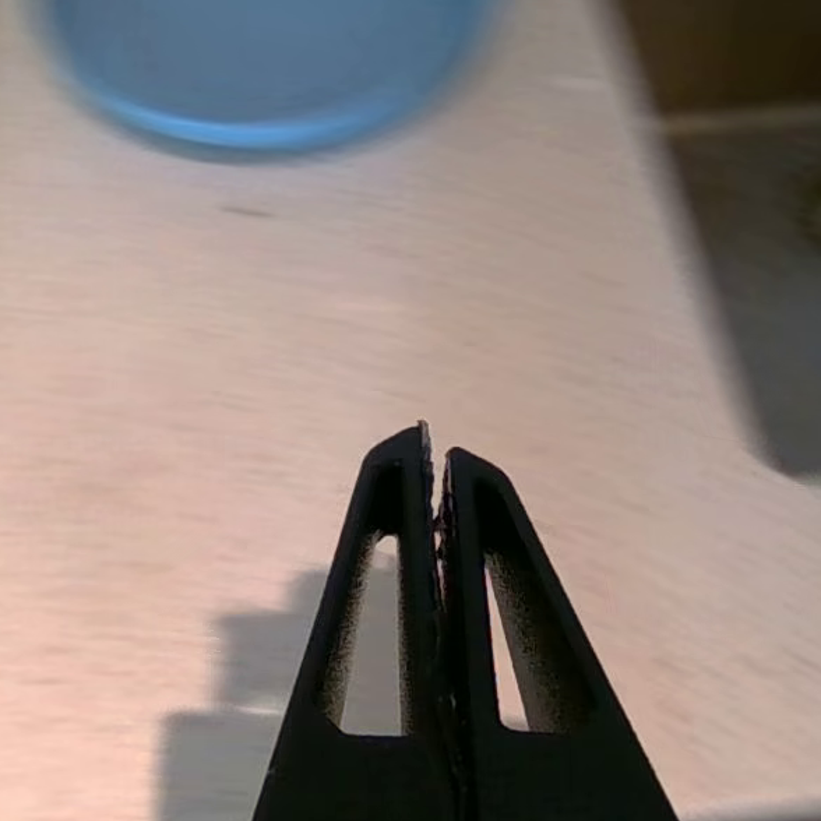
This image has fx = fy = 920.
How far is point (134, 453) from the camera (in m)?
0.310
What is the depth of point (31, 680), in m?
0.278
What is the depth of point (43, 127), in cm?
37.0
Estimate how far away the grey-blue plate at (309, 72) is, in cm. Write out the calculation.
Actual size ≈ 15.4 cm
Edge pixels: (69, 72), (457, 72)
Apparent size = 457 - 69 = 388 px
Distance from the camera = focal length · actual size / apparent size = 920 · 15.4 / 388 = 36.5 cm
